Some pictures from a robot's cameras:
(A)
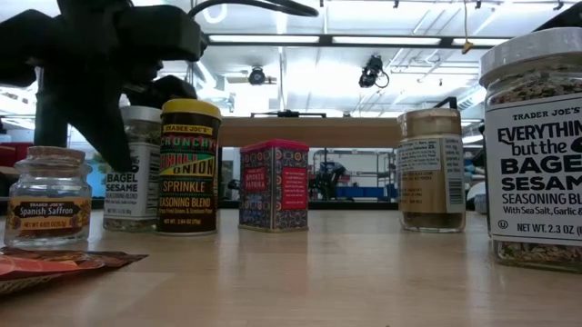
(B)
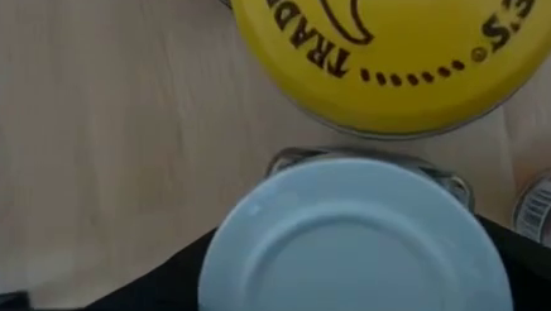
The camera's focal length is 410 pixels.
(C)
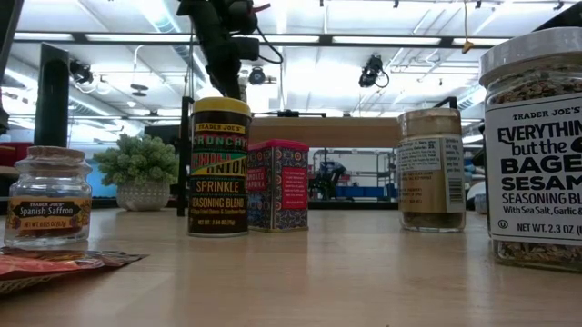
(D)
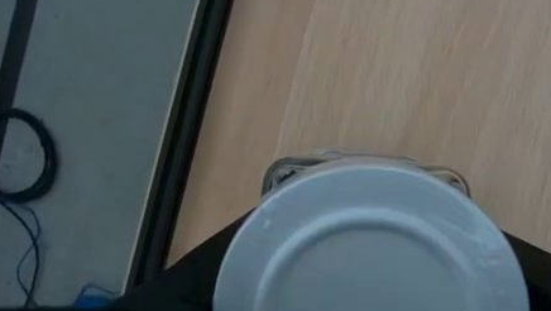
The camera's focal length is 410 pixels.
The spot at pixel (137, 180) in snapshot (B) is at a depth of 0.18 meters.
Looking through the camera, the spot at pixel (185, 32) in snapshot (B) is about 0.18 meters away.
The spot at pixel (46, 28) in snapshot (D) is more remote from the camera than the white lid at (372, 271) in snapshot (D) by 1.26 meters.
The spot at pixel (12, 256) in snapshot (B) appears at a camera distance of 0.20 meters.
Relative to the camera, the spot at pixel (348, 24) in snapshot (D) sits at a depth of 0.17 meters.
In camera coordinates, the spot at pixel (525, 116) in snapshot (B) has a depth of 0.14 meters.
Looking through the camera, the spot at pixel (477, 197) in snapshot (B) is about 0.15 meters away.
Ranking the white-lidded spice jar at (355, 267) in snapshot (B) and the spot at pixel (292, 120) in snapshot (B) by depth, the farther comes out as the spot at pixel (292, 120) in snapshot (B).
